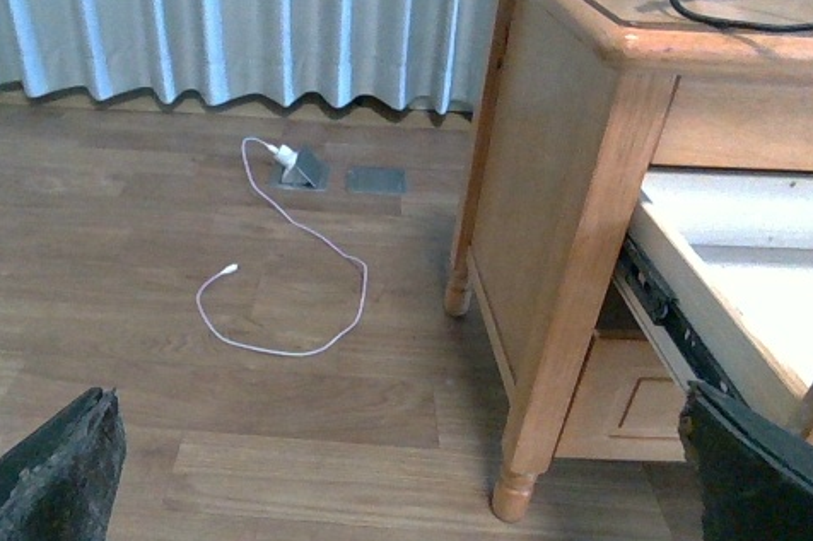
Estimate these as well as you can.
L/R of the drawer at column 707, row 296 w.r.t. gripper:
Right
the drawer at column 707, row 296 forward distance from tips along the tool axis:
26.9 centimetres
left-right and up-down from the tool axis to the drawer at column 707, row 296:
22.2 centimetres to the right, 14.3 centimetres down
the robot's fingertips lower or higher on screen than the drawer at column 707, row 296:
Lower
